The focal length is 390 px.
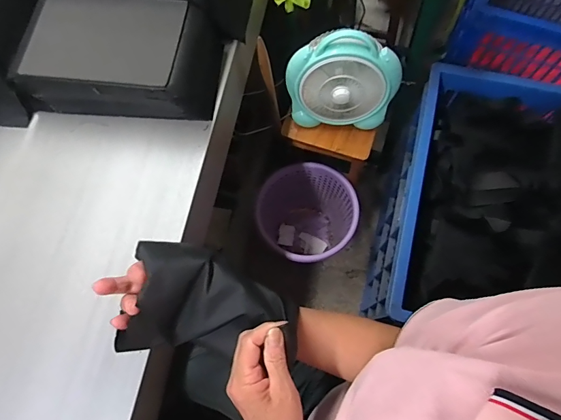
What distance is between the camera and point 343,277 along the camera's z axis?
1239mm

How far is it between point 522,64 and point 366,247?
698mm

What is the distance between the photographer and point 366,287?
4.002ft

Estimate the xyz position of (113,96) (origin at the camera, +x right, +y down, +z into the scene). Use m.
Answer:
(-0.241, -0.164, 0.562)

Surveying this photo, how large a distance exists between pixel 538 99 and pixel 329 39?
537 mm

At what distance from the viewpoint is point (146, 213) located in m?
0.582

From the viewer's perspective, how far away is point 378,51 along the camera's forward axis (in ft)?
2.518

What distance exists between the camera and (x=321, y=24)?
150.7cm

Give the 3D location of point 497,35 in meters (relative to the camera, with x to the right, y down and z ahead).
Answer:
(0.579, -0.466, 1.038)

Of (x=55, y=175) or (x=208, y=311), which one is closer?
(x=208, y=311)

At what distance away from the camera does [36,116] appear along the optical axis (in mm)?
644

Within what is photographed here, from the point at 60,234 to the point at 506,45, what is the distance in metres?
1.164

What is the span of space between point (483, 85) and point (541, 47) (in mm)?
242

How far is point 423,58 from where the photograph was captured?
137.3 cm

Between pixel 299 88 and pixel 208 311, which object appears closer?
pixel 208 311

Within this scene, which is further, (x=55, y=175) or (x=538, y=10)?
(x=538, y=10)

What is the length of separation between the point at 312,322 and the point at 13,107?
57.7cm

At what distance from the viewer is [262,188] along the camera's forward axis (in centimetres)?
106.5

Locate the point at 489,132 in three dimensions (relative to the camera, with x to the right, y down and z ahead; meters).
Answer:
(0.470, -0.174, 0.875)

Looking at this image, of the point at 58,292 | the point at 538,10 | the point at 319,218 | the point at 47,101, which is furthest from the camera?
the point at 538,10

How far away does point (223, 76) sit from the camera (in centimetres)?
64.5

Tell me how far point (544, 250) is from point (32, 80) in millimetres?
1012

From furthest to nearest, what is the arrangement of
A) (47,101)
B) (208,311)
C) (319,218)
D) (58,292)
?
(319,218)
(47,101)
(58,292)
(208,311)
